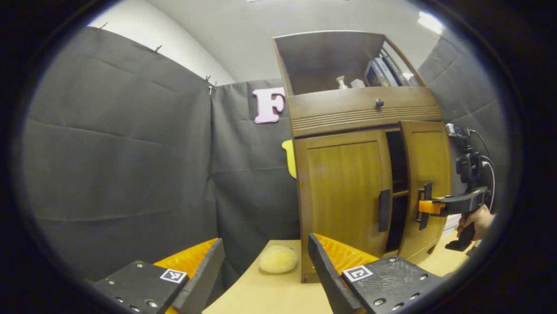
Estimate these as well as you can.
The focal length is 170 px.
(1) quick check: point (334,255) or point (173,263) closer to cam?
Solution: Point (173,263)
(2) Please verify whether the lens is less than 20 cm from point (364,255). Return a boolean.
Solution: True
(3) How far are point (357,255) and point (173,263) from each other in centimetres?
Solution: About 12.0 cm
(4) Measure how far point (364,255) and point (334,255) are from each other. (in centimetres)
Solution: About 2.2 cm
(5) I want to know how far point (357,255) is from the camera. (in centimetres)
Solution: About 8.2 cm
